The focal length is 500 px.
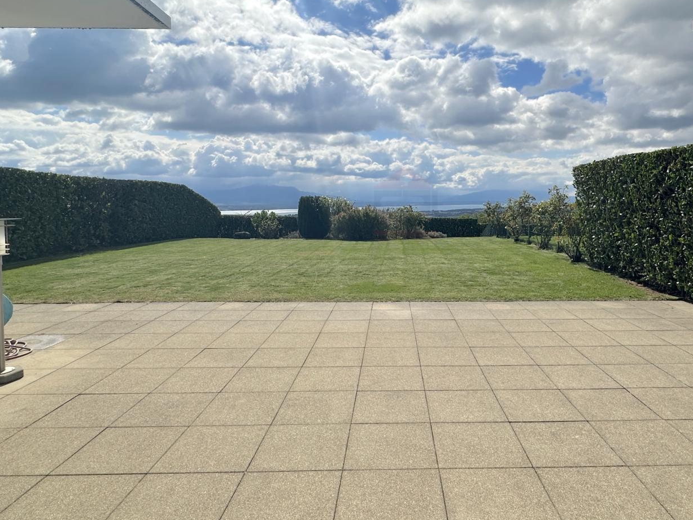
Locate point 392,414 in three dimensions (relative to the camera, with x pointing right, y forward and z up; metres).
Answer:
(0.40, 4.06, -1.18)

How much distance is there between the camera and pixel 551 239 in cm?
1788

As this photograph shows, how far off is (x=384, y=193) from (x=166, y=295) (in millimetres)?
17692

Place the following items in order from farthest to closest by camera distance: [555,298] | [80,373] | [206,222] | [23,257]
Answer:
1. [206,222]
2. [23,257]
3. [555,298]
4. [80,373]

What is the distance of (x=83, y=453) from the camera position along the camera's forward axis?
12.2 ft

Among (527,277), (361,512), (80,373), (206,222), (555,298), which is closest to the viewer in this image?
(361,512)

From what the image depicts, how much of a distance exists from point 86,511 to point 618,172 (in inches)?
412

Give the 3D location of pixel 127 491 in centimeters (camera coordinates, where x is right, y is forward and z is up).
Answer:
(-121, 320, -129)

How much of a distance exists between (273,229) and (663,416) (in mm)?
20575

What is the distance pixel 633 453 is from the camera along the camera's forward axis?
3.25 meters

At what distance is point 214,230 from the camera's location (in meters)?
24.3

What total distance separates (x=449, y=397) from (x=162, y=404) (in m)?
2.38

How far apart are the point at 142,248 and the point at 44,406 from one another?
14.2 m

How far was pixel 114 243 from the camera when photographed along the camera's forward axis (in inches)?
769

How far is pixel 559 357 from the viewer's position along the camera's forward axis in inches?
207

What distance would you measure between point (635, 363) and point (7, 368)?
626 cm

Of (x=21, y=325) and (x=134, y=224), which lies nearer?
(x=21, y=325)

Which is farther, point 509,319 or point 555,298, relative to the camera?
point 555,298

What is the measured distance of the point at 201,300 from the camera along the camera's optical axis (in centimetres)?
891

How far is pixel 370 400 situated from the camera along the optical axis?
14.3 feet

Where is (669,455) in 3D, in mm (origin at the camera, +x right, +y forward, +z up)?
(2116, 3185, -1264)

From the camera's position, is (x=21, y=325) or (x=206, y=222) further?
(x=206, y=222)

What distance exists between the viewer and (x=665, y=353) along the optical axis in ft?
17.2
